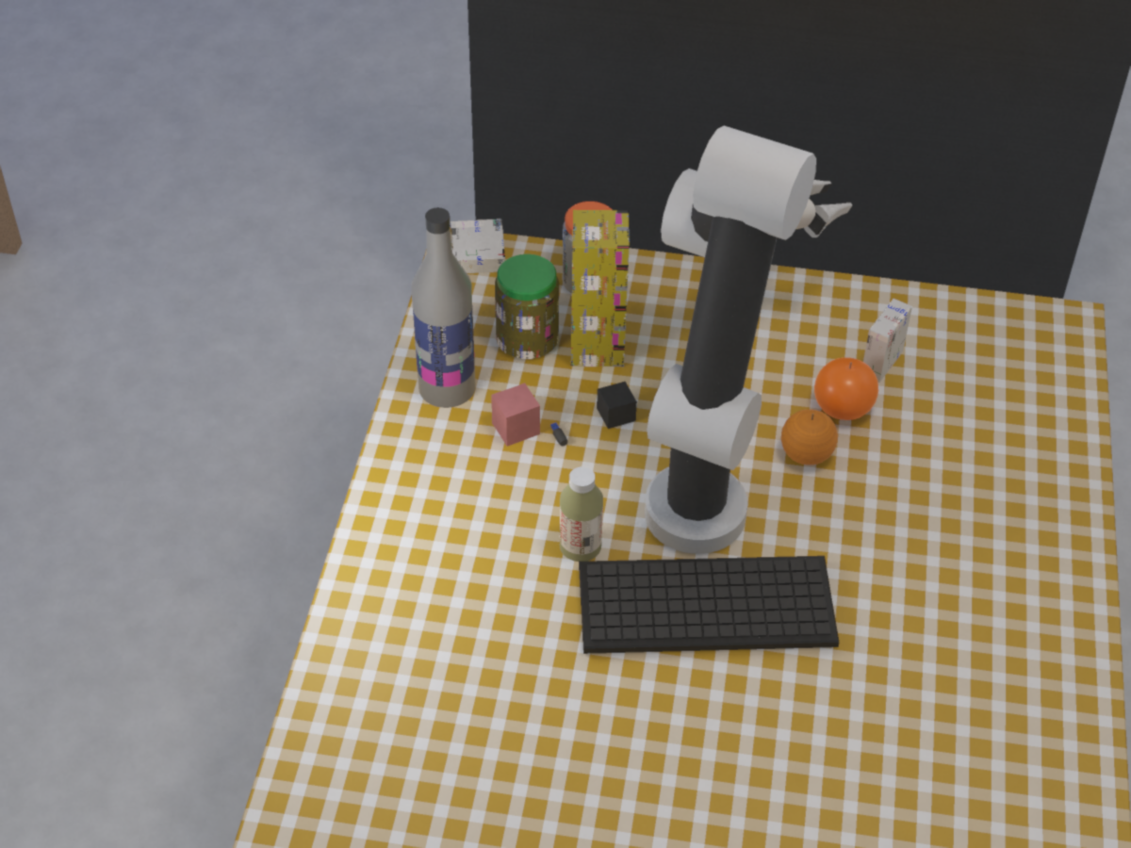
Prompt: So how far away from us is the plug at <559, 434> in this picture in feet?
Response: approximately 7.7 feet

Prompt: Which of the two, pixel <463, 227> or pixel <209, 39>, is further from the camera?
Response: pixel <209, 39>

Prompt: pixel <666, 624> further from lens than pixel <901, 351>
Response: no

